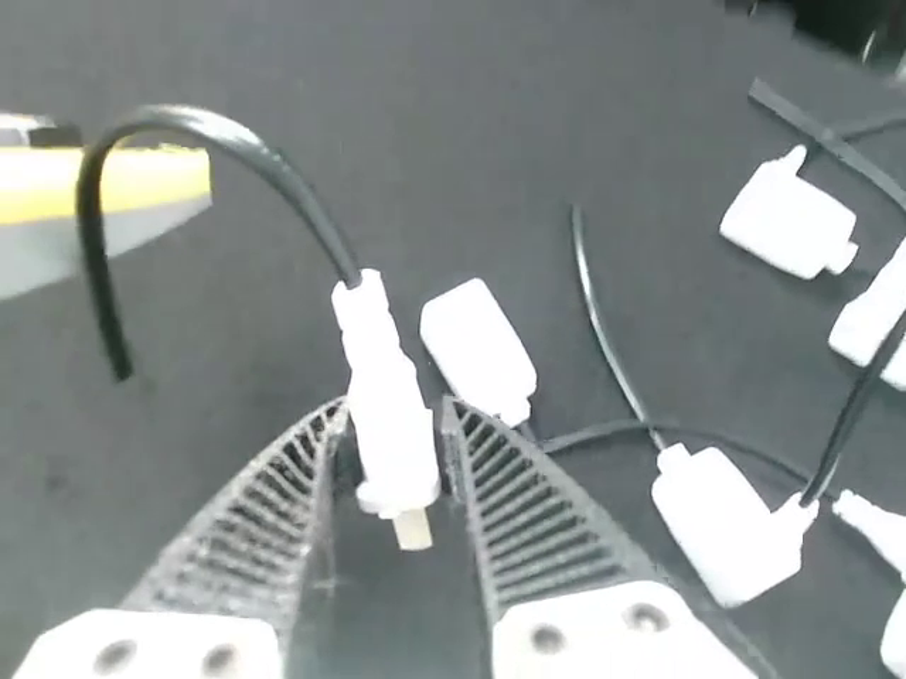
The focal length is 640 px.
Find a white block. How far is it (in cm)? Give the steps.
Location: (480, 352)
Endpoints: (443, 293), (521, 423)
Apparent size = sqrt((521 - 443)**2 + (423 - 293)**2) = 152 px
True size ~ 6.0 cm
Depth = focal length * true size / apparent size = 640 * 6.0 / 152 = 25.3 cm
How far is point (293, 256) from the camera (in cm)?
27.3
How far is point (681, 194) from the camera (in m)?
0.30
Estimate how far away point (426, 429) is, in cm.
12.3
